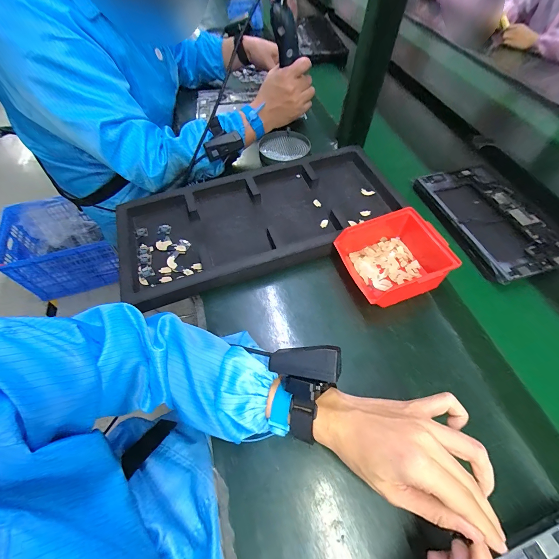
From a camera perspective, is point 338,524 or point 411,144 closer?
point 338,524

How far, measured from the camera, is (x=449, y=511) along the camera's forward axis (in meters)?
0.219

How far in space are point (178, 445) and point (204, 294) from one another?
24.1 cm

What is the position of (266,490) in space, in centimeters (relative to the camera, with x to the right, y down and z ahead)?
(-1.4, 22.2, 29.3)

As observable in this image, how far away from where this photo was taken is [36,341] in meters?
0.225

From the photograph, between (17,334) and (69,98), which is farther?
(69,98)

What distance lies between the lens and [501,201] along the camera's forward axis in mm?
510

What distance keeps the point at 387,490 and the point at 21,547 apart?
26.9 centimetres

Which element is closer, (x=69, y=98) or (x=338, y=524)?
(x=338, y=524)

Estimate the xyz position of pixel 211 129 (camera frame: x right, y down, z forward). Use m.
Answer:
(-0.128, -0.285, 0.528)

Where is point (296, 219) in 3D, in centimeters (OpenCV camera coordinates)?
(2.9, -10.4, 48.0)

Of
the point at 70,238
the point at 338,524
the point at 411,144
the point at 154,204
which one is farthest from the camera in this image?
the point at 70,238

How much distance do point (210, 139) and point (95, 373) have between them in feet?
1.446

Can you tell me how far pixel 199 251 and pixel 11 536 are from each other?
0.355 m

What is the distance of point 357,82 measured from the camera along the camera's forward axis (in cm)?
48.5

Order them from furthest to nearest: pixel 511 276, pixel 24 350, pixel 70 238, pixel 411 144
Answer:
pixel 70 238 → pixel 411 144 → pixel 511 276 → pixel 24 350

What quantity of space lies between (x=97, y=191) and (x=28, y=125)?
0.178m

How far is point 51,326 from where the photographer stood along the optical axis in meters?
0.244

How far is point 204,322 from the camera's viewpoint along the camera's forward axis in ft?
1.342

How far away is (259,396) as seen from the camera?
0.937 ft

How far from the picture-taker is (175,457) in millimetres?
423

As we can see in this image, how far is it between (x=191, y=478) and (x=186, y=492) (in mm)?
16

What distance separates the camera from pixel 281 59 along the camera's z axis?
479 mm
